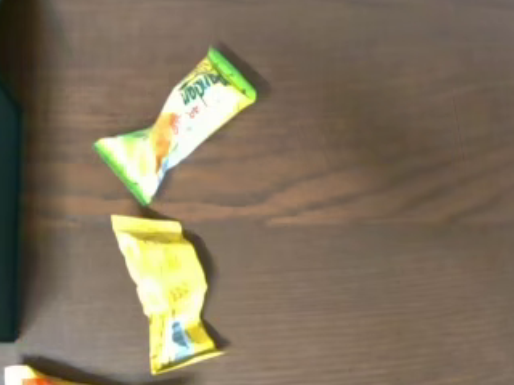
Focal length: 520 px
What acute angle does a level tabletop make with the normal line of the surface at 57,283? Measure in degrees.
90

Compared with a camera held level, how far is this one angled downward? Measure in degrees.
72

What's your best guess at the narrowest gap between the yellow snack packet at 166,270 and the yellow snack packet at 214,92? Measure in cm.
1.2

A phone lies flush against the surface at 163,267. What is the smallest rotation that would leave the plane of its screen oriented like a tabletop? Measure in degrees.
22

